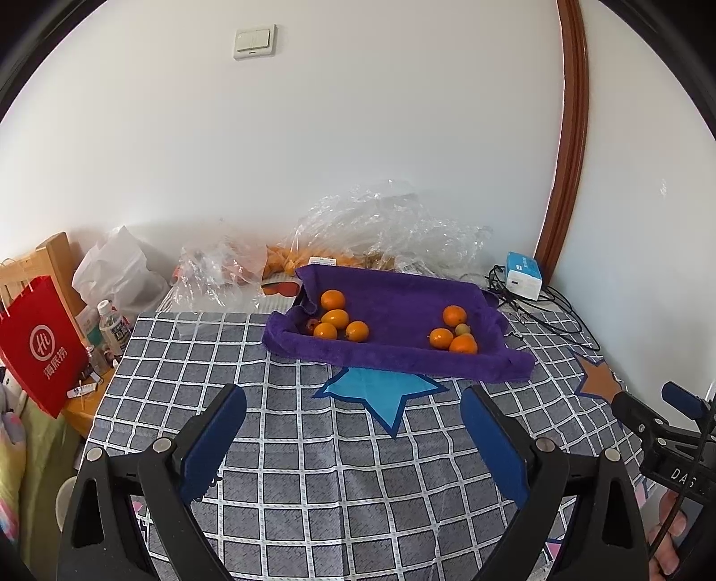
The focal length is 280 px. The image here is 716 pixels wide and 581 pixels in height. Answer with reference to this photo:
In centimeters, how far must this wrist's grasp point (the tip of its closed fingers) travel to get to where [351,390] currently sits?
21.6

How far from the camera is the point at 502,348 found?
0.364 meters

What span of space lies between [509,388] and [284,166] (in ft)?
1.928

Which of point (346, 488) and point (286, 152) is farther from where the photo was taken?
point (286, 152)

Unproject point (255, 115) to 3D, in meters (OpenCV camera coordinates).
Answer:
(-0.204, -0.404, 0.440)

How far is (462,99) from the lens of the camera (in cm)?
44.8

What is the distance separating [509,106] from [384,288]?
0.559m

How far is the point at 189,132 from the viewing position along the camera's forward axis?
0.430m

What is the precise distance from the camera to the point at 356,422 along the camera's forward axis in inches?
11.76

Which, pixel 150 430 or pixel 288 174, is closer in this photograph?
pixel 150 430

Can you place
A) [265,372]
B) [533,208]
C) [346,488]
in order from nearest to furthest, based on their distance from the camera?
[346,488] → [265,372] → [533,208]

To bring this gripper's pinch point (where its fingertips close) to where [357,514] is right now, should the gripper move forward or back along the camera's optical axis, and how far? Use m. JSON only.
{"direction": "forward", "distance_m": 0.075}

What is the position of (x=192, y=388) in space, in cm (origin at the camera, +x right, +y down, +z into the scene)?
(-21.2, 10.3, 30.5)

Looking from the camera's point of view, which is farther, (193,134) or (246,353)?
(193,134)

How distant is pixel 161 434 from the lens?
23.7 centimetres

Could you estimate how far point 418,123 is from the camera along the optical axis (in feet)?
1.583

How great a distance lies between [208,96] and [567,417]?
2.868 ft

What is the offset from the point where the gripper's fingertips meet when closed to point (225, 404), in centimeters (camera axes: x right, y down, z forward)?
(-4.6, -0.1, -4.3)

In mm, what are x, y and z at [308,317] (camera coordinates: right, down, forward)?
(-73, 11, 432)

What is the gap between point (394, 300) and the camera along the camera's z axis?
19.69 inches

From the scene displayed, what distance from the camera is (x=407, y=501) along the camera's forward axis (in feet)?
0.717

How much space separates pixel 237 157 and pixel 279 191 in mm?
126

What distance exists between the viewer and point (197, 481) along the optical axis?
0.197 ft

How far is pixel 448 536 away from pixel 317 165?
25.42 inches

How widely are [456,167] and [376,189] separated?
199 millimetres

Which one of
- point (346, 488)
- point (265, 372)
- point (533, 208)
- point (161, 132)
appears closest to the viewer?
point (346, 488)

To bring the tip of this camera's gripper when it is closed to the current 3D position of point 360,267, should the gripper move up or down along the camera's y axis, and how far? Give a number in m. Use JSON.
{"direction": "up", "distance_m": 0.120}
